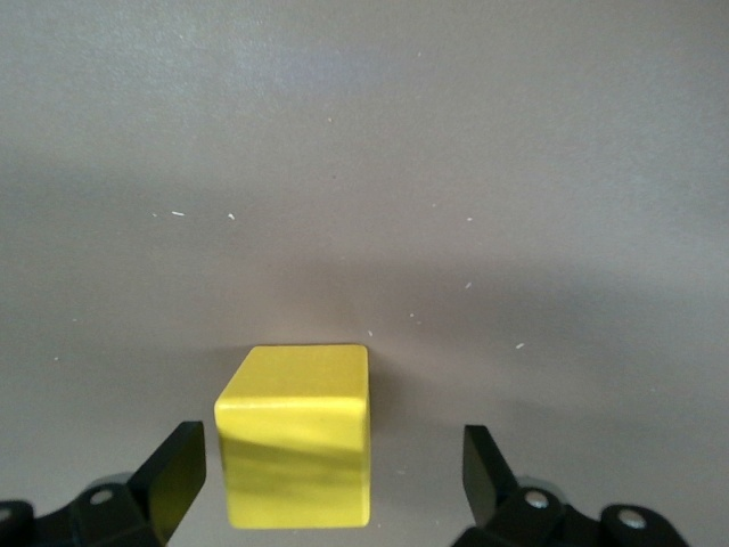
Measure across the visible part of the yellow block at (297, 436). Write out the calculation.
Physical size: about 4.8 cm
Edges: (220, 438), (368, 435)
Size in the image = sqrt((368 - 220)^2 + (438 - 435)^2) = 148 px
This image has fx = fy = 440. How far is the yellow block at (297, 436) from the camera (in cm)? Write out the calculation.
Depth = focal length * physical size / size in the image = 440 * 4.8 / 148 = 14.3 cm
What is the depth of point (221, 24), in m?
0.16
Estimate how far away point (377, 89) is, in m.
0.17
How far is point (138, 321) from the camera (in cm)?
18.7
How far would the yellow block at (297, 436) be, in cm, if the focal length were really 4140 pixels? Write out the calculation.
Depth = focal length * physical size / size in the image = 4140 * 4.8 / 148 = 134.3 cm
